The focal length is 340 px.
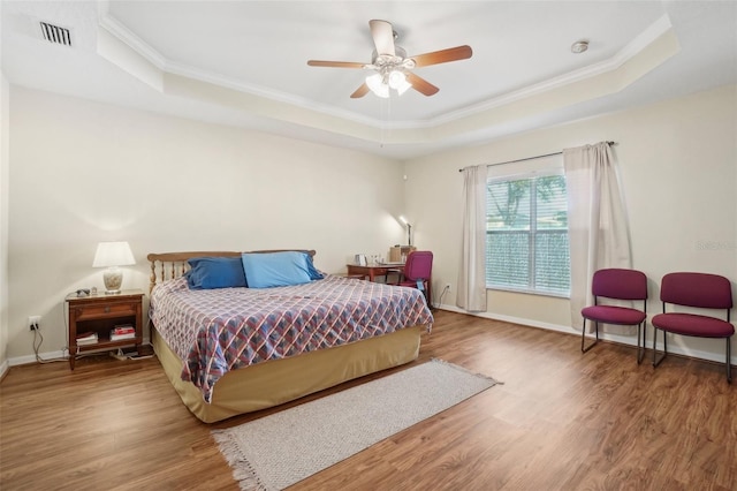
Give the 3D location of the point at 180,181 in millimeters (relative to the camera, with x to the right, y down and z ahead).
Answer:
(-2135, -725, 3834)

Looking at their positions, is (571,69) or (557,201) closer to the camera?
(571,69)

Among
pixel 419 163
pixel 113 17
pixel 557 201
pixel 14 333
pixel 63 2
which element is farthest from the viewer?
pixel 419 163

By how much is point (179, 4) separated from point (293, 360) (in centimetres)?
265

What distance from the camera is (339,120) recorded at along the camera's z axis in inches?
175

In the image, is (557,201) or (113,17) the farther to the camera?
(557,201)

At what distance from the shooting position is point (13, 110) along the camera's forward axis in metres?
3.00

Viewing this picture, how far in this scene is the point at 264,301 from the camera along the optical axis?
8.95 feet

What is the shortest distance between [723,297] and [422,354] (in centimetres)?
270

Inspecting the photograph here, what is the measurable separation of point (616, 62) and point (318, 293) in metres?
3.51

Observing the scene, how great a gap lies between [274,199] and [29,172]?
233 cm

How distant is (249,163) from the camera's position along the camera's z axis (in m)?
4.32

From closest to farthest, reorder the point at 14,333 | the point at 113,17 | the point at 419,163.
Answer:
the point at 113,17 < the point at 14,333 < the point at 419,163

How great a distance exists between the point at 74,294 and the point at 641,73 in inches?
216

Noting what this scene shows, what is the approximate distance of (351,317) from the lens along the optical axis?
105 inches

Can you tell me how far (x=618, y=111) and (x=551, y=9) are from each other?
189 cm

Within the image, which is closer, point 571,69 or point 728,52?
point 728,52

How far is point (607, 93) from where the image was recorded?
329 cm

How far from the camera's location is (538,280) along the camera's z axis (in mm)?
4465

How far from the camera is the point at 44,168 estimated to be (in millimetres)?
3129

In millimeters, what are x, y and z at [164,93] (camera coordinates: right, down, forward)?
(-1938, -1436, 3205)

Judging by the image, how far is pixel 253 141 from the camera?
4344mm

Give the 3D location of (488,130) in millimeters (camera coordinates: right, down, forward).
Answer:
(1549, -1475, 4352)
